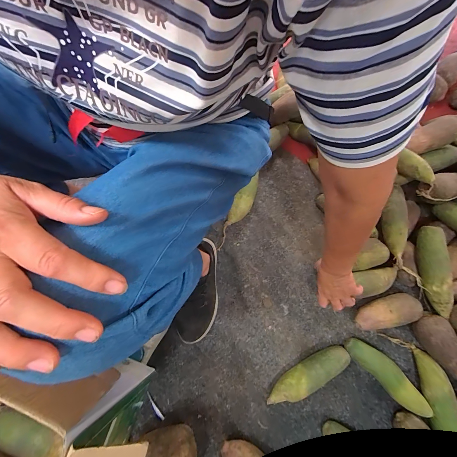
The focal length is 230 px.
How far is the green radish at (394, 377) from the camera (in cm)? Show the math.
Opposite edges: (350, 338), (431, 417)
Actual size ~ 25.1 cm
Apparent size = sqrt((431 - 350)**2 + (417 - 338)**2) = 113 px
Depth = focal length * actual size / apparent size = 230 * 25.1 / 113 = 51.1 cm
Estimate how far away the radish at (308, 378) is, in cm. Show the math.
Opposite edges: (267, 404), (345, 351)
Actual size ~ 21.1 cm
Apparent size = sqrt((345 - 267)**2 + (404 - 351)**2) = 94 px
Depth = focal length * actual size / apparent size = 230 * 21.1 / 94 = 51.6 cm
